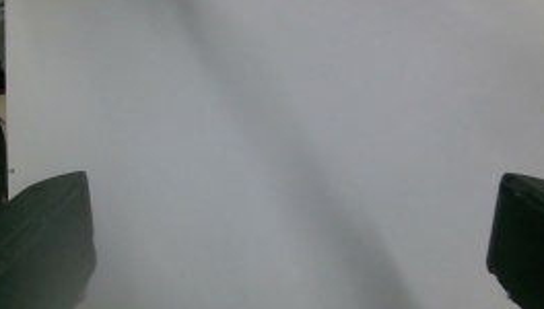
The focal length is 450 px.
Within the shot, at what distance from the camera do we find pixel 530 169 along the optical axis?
0.165m

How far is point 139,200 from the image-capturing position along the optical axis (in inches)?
7.13

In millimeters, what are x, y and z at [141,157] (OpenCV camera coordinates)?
(-57, 1, 191)

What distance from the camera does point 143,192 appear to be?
7.20 inches

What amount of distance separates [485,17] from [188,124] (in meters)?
0.137

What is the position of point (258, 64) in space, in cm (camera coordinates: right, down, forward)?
(-0.6, -4.1, 20.5)

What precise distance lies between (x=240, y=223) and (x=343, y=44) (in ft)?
0.306

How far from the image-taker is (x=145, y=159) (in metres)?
0.190

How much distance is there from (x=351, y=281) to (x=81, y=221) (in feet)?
0.331

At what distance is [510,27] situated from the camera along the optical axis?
0.638ft

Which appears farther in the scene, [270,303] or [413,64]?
[413,64]

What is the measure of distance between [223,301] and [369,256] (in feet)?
0.178

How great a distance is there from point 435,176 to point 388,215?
0.077 feet

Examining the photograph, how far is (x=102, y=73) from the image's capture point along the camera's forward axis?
216 mm

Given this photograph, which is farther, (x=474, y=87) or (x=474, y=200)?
(x=474, y=87)

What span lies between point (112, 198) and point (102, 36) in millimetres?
94

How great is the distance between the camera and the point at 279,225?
16.9 cm

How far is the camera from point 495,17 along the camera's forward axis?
0.198 meters

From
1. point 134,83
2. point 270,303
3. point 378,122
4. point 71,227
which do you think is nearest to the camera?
point 71,227

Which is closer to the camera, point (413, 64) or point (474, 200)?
point (474, 200)

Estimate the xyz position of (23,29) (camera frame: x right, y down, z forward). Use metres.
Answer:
(-0.136, -0.068, 0.239)

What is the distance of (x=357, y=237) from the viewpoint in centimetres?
16.3

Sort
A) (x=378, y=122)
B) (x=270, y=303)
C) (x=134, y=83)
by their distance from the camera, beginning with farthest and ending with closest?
(x=134, y=83)
(x=378, y=122)
(x=270, y=303)
